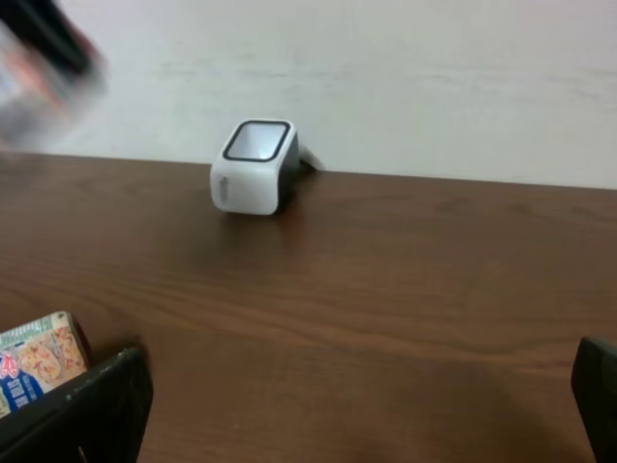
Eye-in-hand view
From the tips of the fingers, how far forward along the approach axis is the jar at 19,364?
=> around 0.114 m
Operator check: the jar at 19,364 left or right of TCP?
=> left
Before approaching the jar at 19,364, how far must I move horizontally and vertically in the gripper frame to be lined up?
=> 0.197 m left, 0.101 m down
